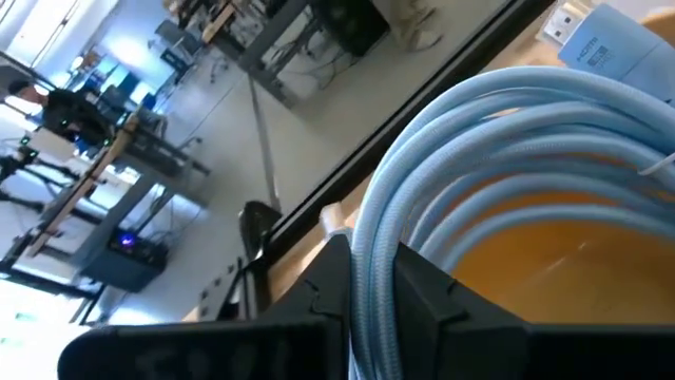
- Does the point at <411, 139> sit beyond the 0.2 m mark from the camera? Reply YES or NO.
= NO
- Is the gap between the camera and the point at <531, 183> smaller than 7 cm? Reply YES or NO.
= NO
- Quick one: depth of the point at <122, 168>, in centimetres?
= 280.7
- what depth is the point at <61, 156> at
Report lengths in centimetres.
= 267.9
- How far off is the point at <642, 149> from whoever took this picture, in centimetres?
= 10.0
